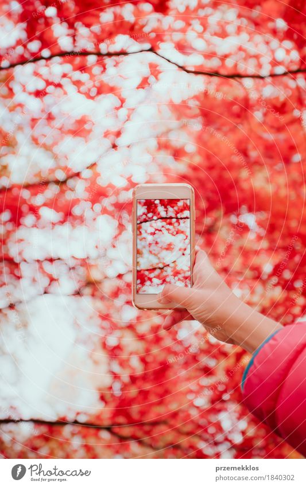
What distance is the smartphone at column 162, row 240 from the camera at?
approx. 0.557 m

Depth estimate for pixel column 232, row 406, please.
approx. 0.577 m

Find the depth of pixel column 195, row 64.
approx. 0.582 m

